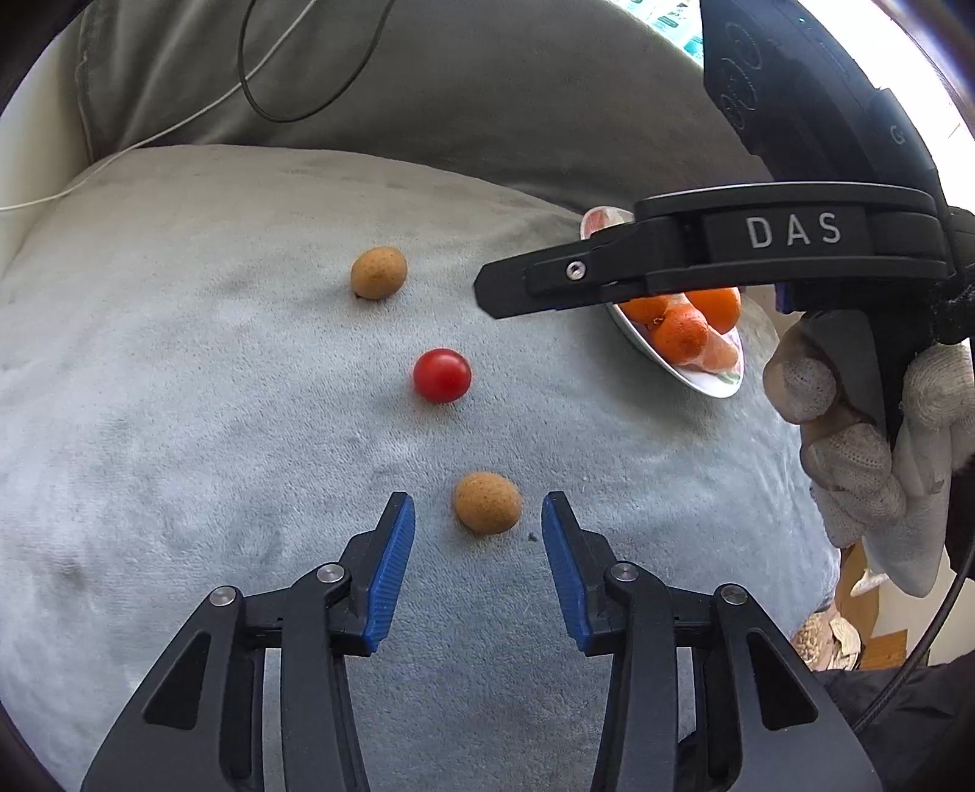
Not the length, the width: how wide is the small speckled brown fruit at <485, 499> (m)? Digits only. 0.028
What is the Euclidean distance between the grey cushion at <563, 103> and the plate at <726, 383> (m)? Digits only. 0.256
